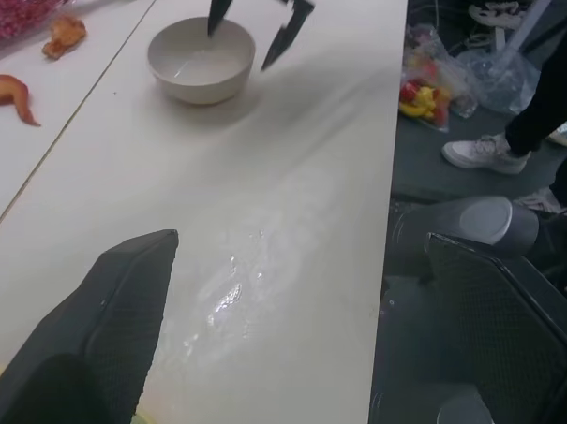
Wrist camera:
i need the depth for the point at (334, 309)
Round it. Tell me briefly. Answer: From the lens, the point at (334, 309) is about 34cm away.
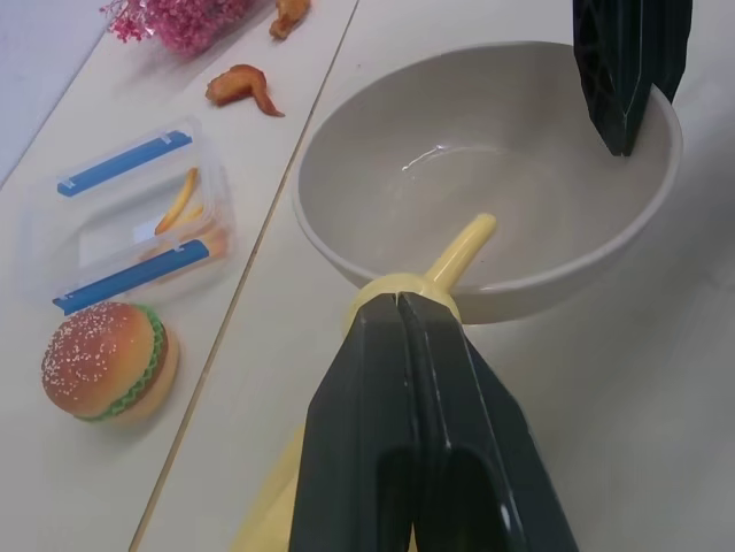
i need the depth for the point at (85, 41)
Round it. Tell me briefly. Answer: From the lens, the point at (85, 41) is about 62cm away.
